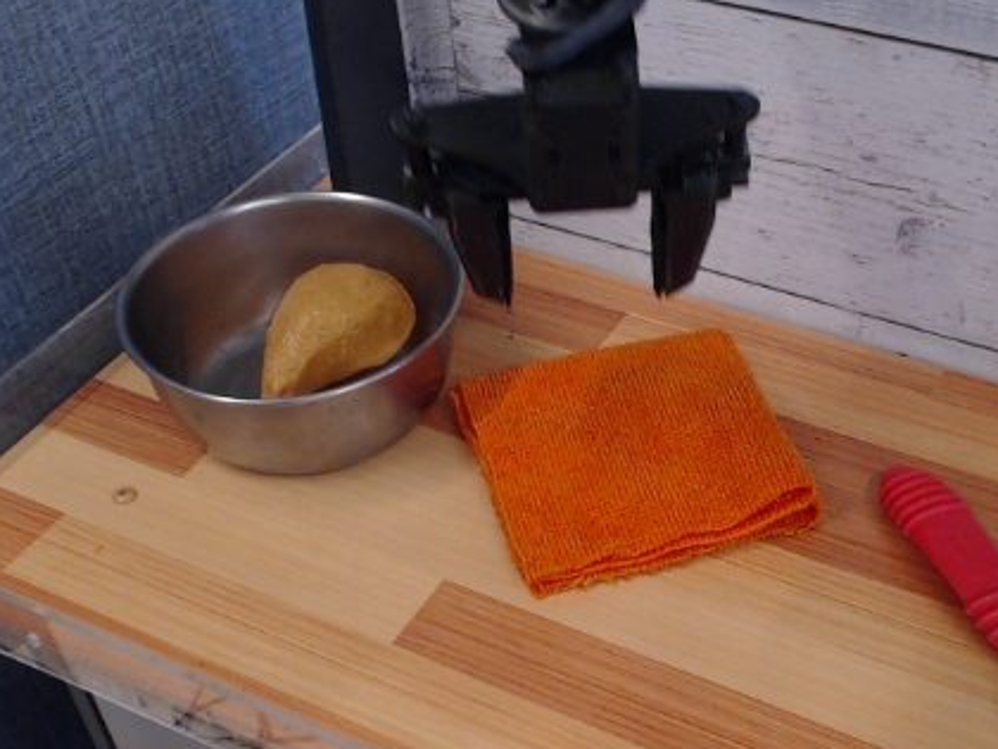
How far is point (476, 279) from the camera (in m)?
0.45
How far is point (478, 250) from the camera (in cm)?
43.5
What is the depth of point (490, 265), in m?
0.44
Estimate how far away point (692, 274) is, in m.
0.45
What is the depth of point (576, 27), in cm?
36.4
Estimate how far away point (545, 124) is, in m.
0.37
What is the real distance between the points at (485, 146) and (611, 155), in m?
0.04
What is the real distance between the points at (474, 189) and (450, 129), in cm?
1.8
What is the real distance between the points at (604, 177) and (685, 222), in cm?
5.1
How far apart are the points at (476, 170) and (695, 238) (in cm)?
6.9
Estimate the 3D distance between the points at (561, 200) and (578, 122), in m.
0.03
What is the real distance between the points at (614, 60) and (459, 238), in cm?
9.0
